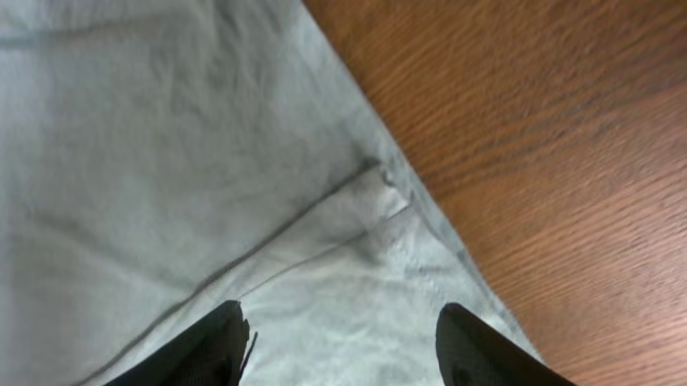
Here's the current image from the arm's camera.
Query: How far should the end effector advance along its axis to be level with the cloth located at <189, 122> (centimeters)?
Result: 11.3 centimeters
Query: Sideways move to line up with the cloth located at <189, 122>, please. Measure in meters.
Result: left: 0.082 meters
